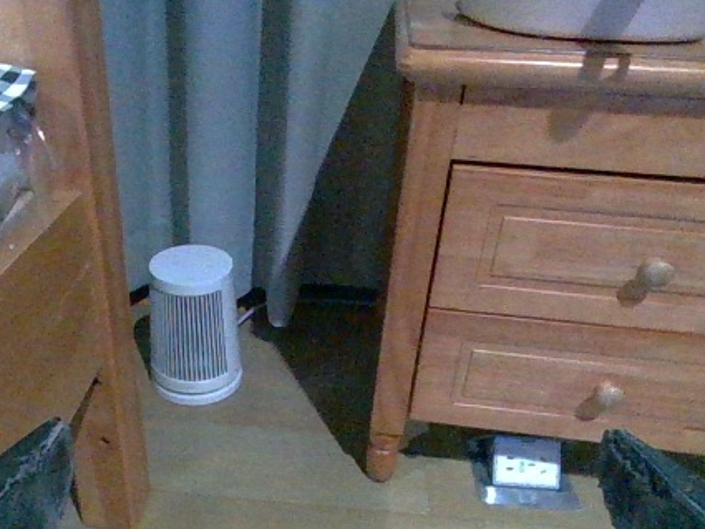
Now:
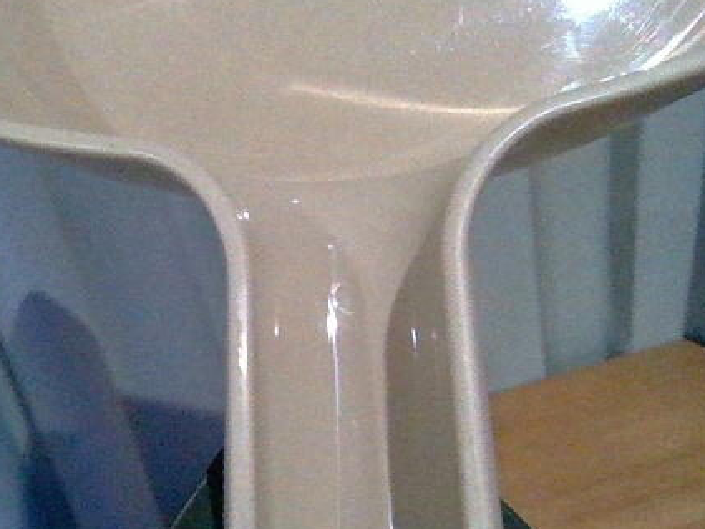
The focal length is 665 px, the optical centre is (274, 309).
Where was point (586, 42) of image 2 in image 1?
out of view
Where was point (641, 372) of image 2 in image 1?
out of view
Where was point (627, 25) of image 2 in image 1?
out of view
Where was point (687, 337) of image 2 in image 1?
out of view
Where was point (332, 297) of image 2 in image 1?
out of view
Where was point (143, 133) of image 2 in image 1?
out of view
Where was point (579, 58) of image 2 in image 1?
out of view
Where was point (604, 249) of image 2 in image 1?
out of view
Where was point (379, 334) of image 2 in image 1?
out of view
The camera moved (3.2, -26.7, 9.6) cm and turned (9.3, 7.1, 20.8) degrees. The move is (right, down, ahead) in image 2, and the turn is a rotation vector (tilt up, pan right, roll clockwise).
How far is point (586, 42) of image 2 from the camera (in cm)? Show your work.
In image 1: out of view, so can't triangulate
Depth ≈ 14.6 cm
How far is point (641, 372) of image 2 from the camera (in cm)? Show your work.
In image 1: out of view, so can't triangulate
Depth ≈ 64.6 cm
